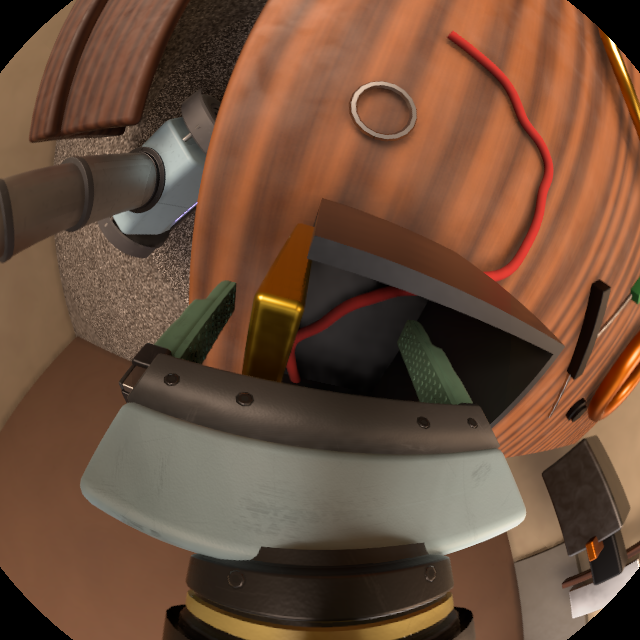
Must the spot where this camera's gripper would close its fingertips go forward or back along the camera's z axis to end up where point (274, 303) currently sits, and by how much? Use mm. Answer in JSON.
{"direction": "back", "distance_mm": 83}

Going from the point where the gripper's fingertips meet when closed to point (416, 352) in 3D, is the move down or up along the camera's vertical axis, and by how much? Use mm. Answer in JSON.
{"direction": "down", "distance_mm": 22}

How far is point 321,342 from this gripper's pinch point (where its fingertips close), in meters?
0.08

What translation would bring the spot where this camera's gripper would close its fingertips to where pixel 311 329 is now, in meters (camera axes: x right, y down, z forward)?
(-0.008, 0.012, 0.054)

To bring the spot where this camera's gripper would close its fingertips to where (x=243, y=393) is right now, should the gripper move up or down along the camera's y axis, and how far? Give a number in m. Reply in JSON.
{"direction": "down", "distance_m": 0.022}

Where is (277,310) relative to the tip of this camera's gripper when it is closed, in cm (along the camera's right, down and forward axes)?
(-1.4, 0.1, -8.2)

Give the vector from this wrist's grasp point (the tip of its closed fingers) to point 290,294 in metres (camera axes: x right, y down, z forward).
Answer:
(-0.010, -0.004, -0.079)

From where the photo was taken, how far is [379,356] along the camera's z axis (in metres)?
0.23

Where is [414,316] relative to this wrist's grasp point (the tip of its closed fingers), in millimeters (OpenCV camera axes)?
(84, 0, 57)

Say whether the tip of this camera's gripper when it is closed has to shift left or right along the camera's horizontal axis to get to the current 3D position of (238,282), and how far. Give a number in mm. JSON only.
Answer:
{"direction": "left", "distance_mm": 72}

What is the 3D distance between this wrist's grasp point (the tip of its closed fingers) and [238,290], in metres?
0.09

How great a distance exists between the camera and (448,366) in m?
0.12

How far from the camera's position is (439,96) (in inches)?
4.38

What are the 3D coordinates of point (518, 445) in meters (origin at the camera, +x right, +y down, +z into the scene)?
(0.497, 0.314, 0.408)

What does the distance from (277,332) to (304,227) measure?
0.347 feet

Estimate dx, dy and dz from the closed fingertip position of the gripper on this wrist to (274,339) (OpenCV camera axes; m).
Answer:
(-0.016, 0.010, -0.076)

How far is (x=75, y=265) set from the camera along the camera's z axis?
0.97m

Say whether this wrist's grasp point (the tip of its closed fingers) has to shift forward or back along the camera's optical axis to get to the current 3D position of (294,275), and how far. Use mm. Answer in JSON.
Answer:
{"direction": "back", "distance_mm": 67}
